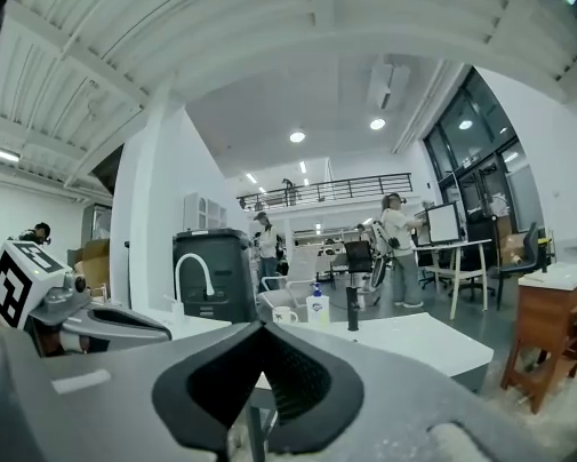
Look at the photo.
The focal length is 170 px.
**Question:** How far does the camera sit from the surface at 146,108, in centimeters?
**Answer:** 123.8

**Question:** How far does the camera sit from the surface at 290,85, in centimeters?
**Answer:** 389.9

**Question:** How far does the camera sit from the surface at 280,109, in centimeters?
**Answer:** 465.6

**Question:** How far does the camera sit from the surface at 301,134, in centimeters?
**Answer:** 548.9

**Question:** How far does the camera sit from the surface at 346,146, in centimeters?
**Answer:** 626.0

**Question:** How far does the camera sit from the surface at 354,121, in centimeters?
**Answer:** 519.5

